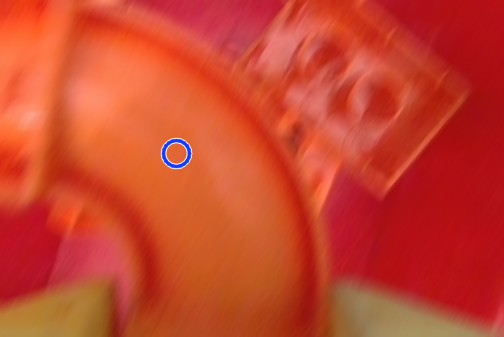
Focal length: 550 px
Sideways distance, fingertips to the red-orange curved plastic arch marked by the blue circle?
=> 0.7 cm left.
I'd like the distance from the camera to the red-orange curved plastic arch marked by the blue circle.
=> 7.8 cm.
